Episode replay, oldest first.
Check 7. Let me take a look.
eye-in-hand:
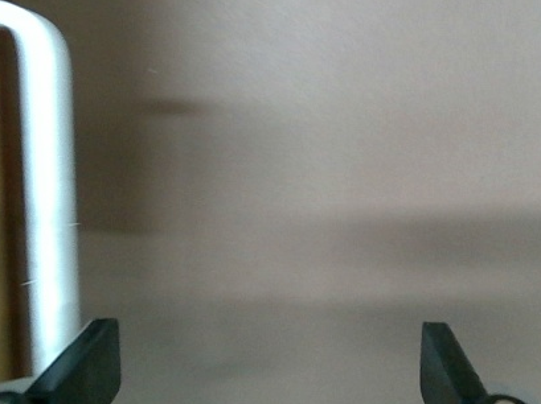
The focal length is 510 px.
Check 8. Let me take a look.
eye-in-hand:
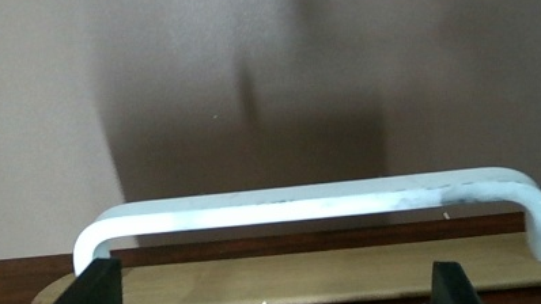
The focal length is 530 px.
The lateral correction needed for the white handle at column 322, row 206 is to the right.
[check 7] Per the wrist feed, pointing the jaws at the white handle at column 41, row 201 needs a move up.
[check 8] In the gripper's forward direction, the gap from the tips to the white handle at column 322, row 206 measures 1.2 centimetres.
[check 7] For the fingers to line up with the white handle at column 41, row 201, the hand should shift 7.8 centimetres to the left.
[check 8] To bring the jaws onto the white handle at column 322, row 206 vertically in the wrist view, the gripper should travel 1.8 centimetres up.
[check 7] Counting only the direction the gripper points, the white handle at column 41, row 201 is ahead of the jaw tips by 1.1 centimetres.
